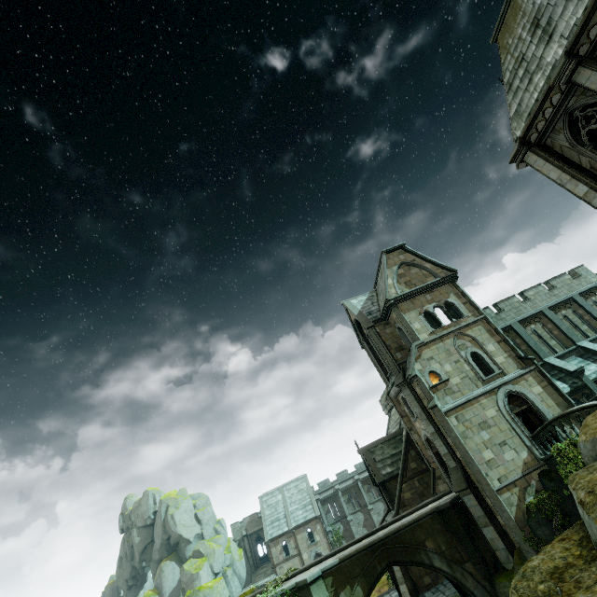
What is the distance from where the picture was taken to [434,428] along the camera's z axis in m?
20.6

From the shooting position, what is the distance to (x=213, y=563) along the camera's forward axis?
4138cm

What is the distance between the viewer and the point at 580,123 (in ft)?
41.2

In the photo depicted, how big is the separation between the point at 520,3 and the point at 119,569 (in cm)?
8810

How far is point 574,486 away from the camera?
5957 millimetres

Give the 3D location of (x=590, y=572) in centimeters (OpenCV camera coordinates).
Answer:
(404, 380, 414)

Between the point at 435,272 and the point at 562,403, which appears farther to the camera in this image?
the point at 435,272

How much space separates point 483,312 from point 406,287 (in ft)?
19.6

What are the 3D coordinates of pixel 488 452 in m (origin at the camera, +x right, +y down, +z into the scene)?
(11.24, 9.14, 17.67)

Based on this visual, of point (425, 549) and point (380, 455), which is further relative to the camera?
point (380, 455)

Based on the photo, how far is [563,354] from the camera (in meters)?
23.0

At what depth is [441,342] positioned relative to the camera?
21906mm

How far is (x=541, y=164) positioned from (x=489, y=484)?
55.2ft

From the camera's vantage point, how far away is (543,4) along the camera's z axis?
1295 centimetres

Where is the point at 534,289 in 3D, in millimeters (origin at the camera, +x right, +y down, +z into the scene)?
(20725, -780, 26266)

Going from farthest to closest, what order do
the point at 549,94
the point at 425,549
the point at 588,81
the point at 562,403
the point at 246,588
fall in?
the point at 246,588
the point at 562,403
the point at 425,549
the point at 549,94
the point at 588,81

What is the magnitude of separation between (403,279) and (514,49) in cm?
1507

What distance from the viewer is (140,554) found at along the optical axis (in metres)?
47.7

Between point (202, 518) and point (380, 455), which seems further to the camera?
point (202, 518)

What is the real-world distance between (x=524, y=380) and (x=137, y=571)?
72344mm

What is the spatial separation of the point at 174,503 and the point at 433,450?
45.3 m

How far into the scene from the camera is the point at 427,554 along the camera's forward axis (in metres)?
17.2

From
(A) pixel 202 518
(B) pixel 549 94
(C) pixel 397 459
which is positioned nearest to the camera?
(B) pixel 549 94
